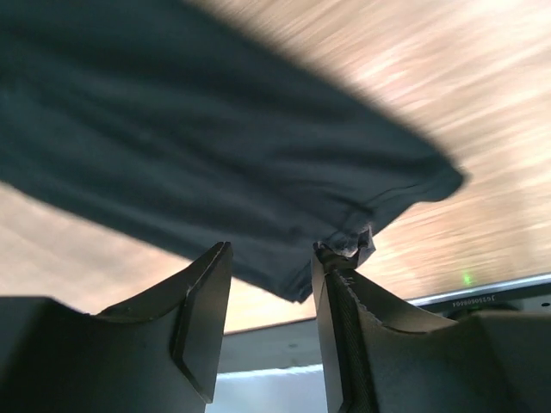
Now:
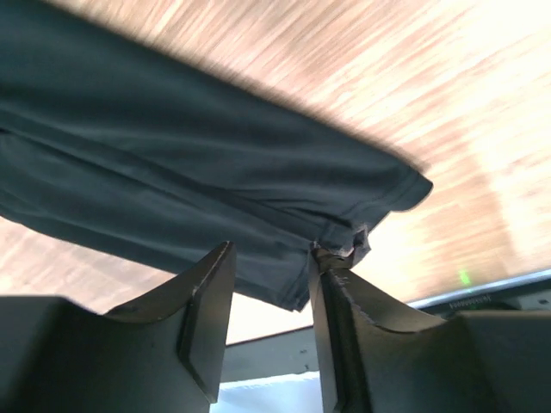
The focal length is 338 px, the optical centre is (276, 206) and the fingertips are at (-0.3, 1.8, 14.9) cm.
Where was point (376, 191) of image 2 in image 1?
[410, 179]
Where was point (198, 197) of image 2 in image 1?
[217, 173]
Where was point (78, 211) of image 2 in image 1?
[80, 178]
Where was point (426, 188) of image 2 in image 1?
[457, 180]
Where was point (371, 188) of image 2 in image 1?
[405, 175]
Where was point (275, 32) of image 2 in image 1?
out of view
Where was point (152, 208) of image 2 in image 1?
[164, 182]
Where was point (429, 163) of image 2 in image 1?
[463, 155]
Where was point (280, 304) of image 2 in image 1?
[281, 294]
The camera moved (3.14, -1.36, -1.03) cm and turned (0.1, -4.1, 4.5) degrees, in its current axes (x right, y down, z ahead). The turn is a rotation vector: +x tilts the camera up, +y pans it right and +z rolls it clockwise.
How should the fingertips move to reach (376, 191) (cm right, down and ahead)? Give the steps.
Match in image 1: (410, 179)
Lens distortion: small
Without the rotation = (410, 179) rotated by (-0.1, 4.1, -4.5) degrees = (436, 167)
Disparity in x = 436 - 376 = 60 px
Pixels from centre = 436 - 276 = 160 px
Depth = (focal length * move right - pixels from centre * move ahead) / disparity = (338 * 3.14 - 160 * (-1.03)) / 60 = (1061.32 - (-164.8)) / 60 = 1226.12 / 60 = 20.4 cm
Right of the camera = (x - centre x) * depth / focal length = (376 - 276) * 20.4 / 338 = 6.0 cm
Down from the camera = (y - centre y) * depth / focal length = (191 - 206) * 20.4 / 338 = -0.9 cm
Offset = (right, down, depth) - fingertips = (6.0, -0.9, 20.4) - (-0.3, 1.8, 14.9) = (6.3, -2.7, 5.5) cm
Between the fingers? no
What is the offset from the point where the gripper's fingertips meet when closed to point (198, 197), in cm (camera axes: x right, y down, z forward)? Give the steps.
Match in image 1: (217, 173)
Lens distortion: small
Without the rotation = (217, 173) rotated by (-0.1, 4.1, -4.5) degrees = (239, 178)
Disparity in x = 239 - 198 = 41 px
Pixels from centre = 239 - 276 = -37 px
Depth = (focal length * move right - pixels from centre * move ahead) / disparity = (338 * 3.14 - (-37) * (-1.03)) / 41 = (1061.32 - 38.11) / 41 = 1023.21 / 41 = 25.0 cm
Right of the camera = (x - centre x) * depth / focal length = (198 - 276) * 25.0 / 338 = -5.8 cm
Down from the camera = (y - centre y) * depth / focal length = (197 - 206) * 25.0 / 338 = -0.7 cm
Offset = (right, down, depth) - fingertips = (-5.8, -0.7, 25.0) - (-0.3, 1.8, 14.9) = (-5.5, -2.5, 10.1) cm
Between the fingers? no
